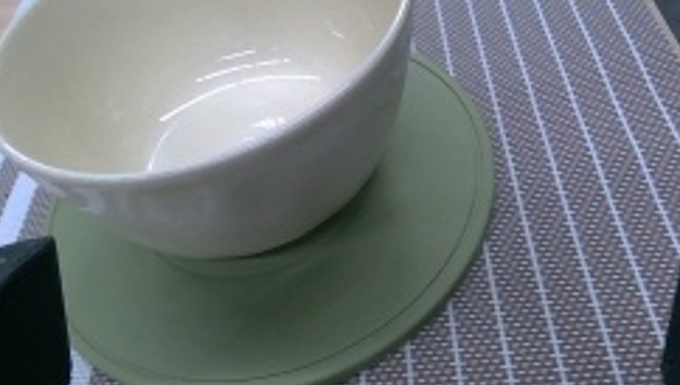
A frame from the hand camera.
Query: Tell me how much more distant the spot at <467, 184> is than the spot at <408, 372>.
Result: 32 mm
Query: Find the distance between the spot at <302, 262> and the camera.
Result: 188 mm
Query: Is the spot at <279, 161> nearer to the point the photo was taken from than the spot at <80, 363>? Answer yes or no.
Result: Yes
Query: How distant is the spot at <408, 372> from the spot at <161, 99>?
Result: 133 mm
